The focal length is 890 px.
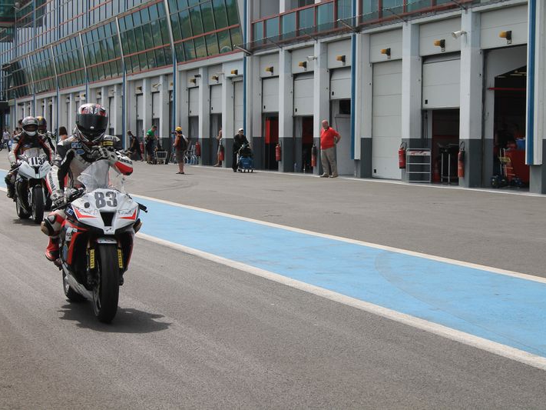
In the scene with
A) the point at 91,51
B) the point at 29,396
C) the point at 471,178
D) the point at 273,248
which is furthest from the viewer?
the point at 91,51

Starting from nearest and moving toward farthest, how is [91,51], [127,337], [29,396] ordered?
[29,396]
[127,337]
[91,51]

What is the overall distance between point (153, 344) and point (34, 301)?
1.98m

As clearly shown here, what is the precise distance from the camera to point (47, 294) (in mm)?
8072

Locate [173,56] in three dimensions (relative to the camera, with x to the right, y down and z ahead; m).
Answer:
(-5.28, -7.84, 47.26)

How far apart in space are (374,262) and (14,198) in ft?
25.3

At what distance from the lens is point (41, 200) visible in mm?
14743

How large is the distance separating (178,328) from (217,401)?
196cm

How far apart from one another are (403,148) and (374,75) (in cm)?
377

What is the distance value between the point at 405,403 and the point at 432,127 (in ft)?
77.9

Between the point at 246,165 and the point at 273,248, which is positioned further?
the point at 246,165

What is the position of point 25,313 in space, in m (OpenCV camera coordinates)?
(-1.98, 0.87, 7.17)

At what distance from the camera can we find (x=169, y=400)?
4.77 metres

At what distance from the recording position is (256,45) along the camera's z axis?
37.7m

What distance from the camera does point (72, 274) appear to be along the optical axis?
7.24m

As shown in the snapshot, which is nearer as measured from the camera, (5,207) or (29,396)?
(29,396)

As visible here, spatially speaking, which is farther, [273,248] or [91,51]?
[91,51]

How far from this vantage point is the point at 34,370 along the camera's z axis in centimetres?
541

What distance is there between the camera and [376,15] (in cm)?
2904

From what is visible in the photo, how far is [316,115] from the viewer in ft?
108

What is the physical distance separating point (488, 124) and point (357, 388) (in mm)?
20971

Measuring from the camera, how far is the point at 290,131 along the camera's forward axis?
35402mm

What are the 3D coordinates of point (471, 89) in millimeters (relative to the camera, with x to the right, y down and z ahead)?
(5501, -3186, 24628)
